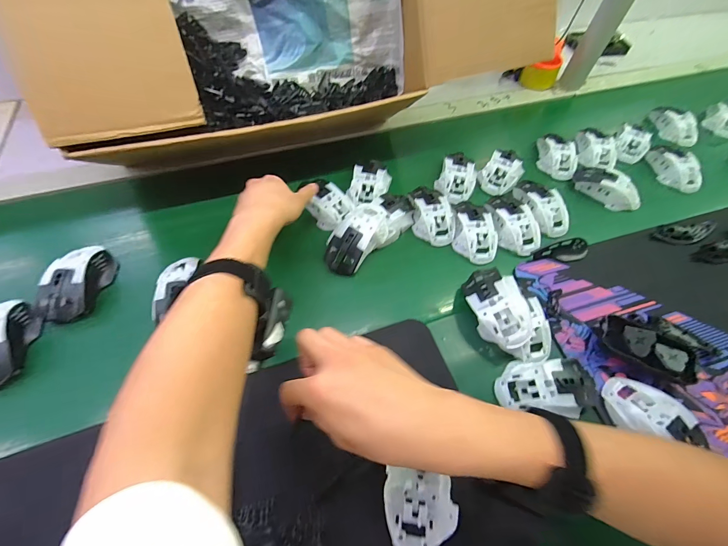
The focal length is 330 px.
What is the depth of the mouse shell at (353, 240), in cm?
48.6
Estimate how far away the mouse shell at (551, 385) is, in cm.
38.5
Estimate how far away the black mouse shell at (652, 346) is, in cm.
41.7
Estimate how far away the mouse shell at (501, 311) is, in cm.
42.6
